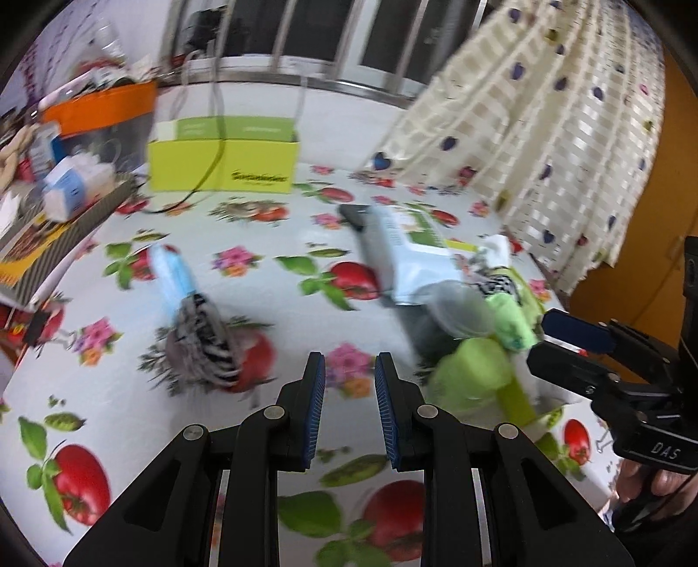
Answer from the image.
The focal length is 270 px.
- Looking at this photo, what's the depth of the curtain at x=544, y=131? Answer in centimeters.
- Roughly 46.7 centimeters from the viewpoint.
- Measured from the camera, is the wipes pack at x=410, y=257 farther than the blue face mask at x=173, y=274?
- yes
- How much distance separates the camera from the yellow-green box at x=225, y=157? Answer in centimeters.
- Around 37.0 centimeters.
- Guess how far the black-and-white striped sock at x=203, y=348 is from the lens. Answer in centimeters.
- Somewhere near 16.7 centimeters.
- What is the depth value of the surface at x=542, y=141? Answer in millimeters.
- 482 millimeters from the camera.
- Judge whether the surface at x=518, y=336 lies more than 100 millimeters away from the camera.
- yes
